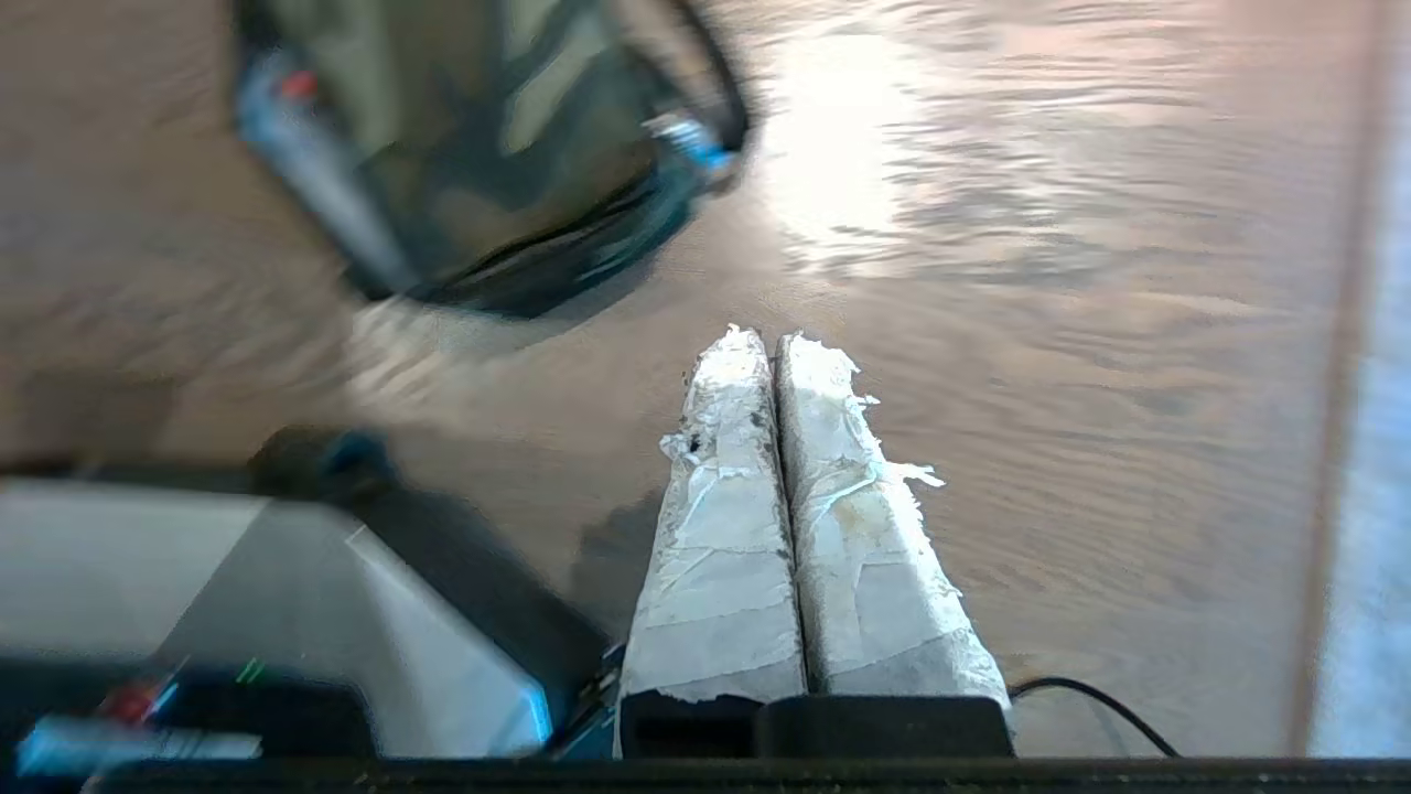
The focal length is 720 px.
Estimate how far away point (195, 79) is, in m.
0.596
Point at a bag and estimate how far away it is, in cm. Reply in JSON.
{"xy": [484, 142], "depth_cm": 43.0}
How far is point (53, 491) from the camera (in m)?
0.372
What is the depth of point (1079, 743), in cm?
63.1
